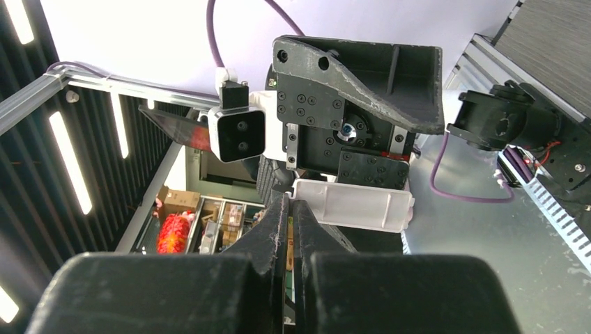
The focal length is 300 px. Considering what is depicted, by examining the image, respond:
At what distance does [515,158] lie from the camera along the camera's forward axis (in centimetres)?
50.8

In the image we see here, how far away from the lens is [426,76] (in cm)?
16.4

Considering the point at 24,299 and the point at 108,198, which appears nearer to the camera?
the point at 24,299

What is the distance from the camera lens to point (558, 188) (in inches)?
16.60

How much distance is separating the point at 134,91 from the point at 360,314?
2.760ft

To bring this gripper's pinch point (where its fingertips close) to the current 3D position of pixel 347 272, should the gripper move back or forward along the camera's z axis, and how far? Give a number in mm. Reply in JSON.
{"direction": "back", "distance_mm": 117}

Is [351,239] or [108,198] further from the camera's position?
[108,198]

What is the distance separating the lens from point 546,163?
0.44m

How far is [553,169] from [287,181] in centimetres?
49.9

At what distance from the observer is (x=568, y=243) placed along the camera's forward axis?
39.9 centimetres

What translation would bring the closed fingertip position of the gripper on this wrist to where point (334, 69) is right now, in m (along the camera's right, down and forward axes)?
(0.023, -0.070, 0.013)

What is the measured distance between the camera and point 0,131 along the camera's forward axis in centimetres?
57.0

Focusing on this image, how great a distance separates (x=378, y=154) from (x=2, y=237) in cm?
310.0

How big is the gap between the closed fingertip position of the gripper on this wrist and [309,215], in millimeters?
38

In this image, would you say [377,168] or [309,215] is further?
[377,168]

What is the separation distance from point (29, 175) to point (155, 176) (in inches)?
80.29

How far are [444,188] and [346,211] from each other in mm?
617

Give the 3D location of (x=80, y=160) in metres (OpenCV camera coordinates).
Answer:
(-2.142, -0.076, 2.949)

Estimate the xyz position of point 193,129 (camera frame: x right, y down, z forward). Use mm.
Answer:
(-247, -93, 716)

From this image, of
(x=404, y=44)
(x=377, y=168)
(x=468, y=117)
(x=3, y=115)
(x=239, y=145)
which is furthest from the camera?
(x=3, y=115)

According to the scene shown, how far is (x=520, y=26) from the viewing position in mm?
541

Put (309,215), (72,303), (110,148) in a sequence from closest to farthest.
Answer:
(72,303) < (309,215) < (110,148)

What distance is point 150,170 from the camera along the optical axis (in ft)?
14.46

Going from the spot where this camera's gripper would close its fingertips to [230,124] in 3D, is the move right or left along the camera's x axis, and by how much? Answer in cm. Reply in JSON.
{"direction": "left", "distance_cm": 4.9}

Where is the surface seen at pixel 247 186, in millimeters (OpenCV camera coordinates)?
(-755, 276, 4603)

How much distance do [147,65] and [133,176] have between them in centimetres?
378.2

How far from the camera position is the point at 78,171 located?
2.86 meters
